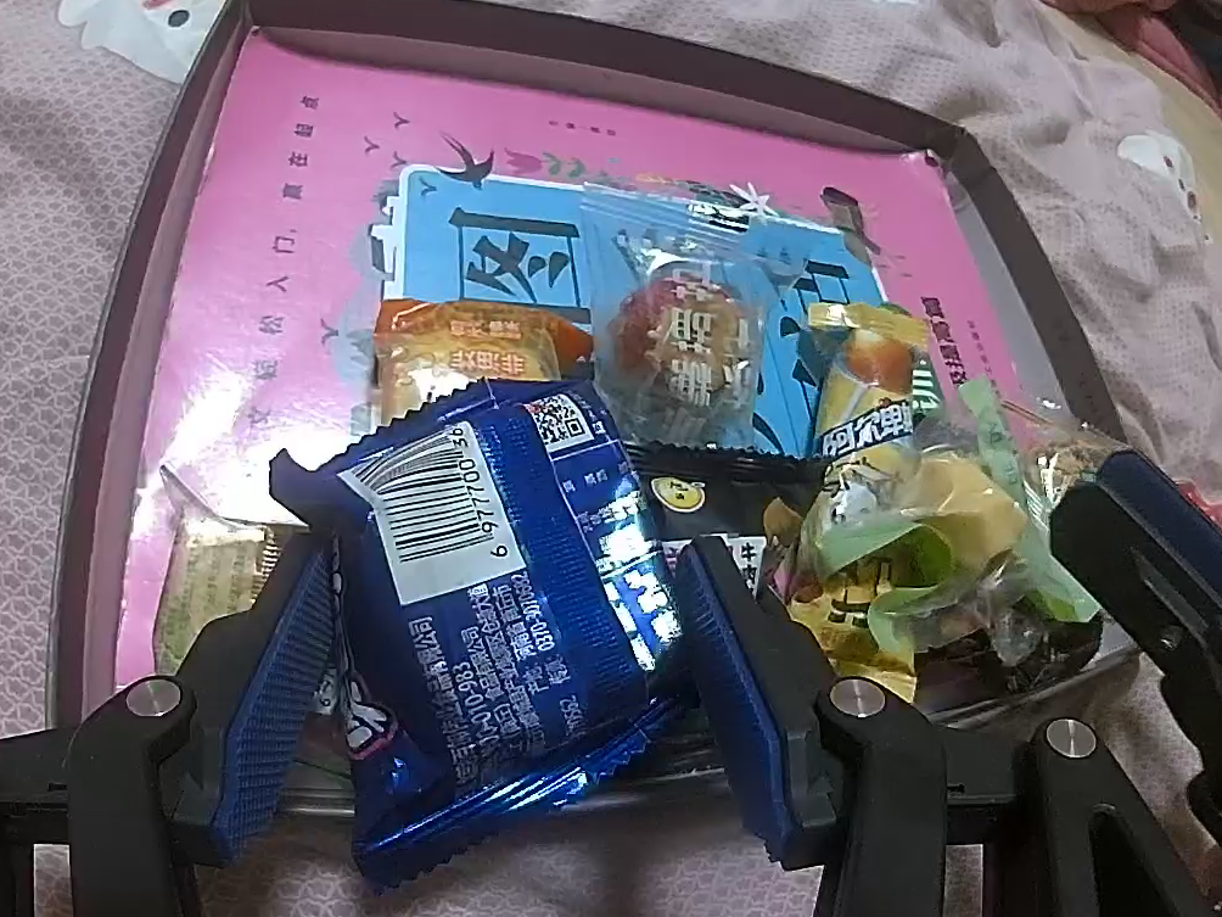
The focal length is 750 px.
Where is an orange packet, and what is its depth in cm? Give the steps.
Pixel: (464, 352)
Endpoints: (373, 360), (586, 364)
Apparent span = √((586 - 373)² + (364 - 360)²) = 213 px
True span ≈ 4.8 cm
Distance = focal length · true span / apparent span = 750 · 4.8 / 213 = 16.9 cm
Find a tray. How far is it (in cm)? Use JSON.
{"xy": [141, 303], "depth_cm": 15.5}
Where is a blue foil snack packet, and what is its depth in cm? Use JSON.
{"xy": [500, 583], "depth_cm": 10.6}
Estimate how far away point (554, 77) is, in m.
0.25
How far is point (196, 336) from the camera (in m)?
0.17
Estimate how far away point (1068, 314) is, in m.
0.23
